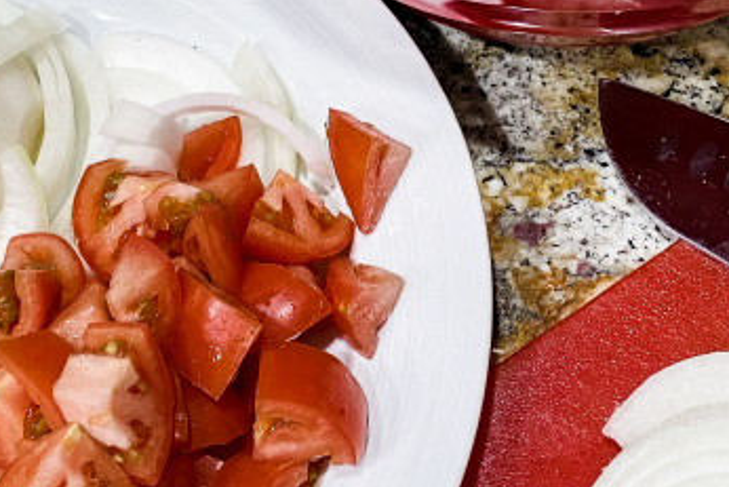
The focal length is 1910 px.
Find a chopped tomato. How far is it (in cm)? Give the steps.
Position in the image: (146, 393)
Opposite edges: (125, 325), (156, 479)
Apparent size = √((156 − 125)² + (479 − 325)²) = 157 px
Physical size ≈ 3.6 cm
Distance from the camera = focal length × physical size ÷ apparent size = 1910 × 3.6 ÷ 157 = 43.8 cm
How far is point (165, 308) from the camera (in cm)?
46.0
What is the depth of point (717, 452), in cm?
44.4
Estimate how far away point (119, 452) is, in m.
0.436
